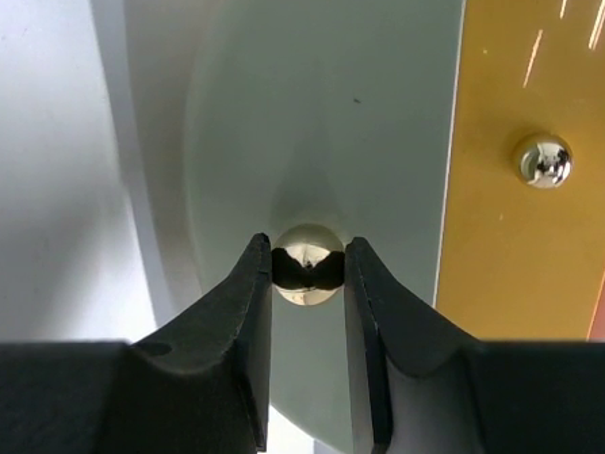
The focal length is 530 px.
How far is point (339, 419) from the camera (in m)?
0.185
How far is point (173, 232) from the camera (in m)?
0.195
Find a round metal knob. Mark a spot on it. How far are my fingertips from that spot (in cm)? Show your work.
Where the fingertips would meet: pixel (309, 248), depth ≈ 14.9 cm
Round metal knob: pixel (543, 156), depth ≈ 21.0 cm
Ahead = object depth − fingertip depth = 21.0 − 14.9 = 6.1 cm
Right of the fingertips ≈ 9.1 cm
Down from the fingertips ≈ -2.7 cm
Straight-line distance = √(ahead² + right² + down²) = √(6.1² + 9.1² + (-2.7)²) = 11.3 cm
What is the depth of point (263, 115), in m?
0.143
